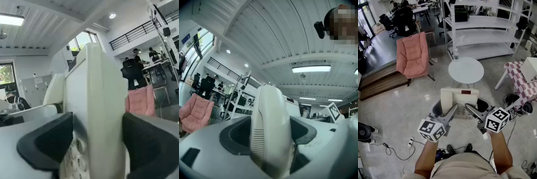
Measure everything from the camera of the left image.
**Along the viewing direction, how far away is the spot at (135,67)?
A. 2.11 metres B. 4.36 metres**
A.

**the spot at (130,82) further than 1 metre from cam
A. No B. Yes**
B.

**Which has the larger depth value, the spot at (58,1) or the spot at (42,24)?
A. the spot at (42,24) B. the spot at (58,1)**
A.

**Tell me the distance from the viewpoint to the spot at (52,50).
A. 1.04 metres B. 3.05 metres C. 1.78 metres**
B.

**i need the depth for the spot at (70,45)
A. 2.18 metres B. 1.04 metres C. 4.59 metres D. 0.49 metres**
C.

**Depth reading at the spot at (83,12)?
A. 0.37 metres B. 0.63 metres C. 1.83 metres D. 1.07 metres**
C.

